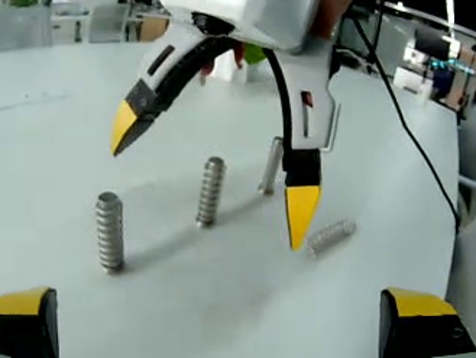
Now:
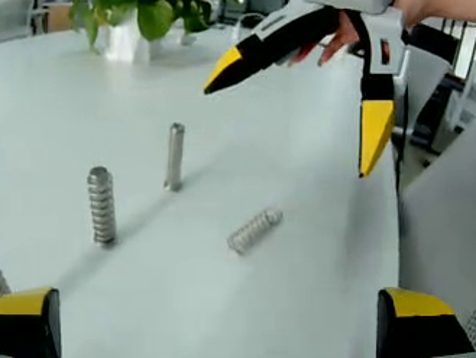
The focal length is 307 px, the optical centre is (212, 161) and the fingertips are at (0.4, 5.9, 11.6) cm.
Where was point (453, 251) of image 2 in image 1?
out of view
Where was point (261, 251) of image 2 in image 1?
[330, 258]
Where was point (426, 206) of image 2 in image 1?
out of view
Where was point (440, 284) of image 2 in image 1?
out of view
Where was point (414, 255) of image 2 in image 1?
[462, 288]
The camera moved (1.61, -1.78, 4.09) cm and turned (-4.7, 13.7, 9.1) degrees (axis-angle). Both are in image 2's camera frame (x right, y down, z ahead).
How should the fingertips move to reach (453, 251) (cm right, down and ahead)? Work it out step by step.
Same point in image 1: out of view, so can't triangulate
Depth by eye: about 18.5 cm
Right of the camera: about 19.7 cm
Down from the camera: about 7.3 cm
Offset = (right, down, depth) - fingertips = (19.7, 7.3, 18.5) - (0.4, 5.9, 11.6) = (19.3, 1.4, 6.9) cm
Would the fingertips close on that exact spot? no
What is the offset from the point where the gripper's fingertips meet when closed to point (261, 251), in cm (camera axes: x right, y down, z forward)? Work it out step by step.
Same point in image 1: (330, 258)
Lens distortion: too large to triangulate
Depth by eye: about 21.2 cm
Right of the camera: about 3.5 cm
Down from the camera: about 6.4 cm
Offset = (right, down, depth) - fingertips = (3.5, 6.4, 21.2) - (0.4, 5.9, 11.6) = (3.1, 0.5, 9.6) cm
Would the fingertips close on that exact spot? no
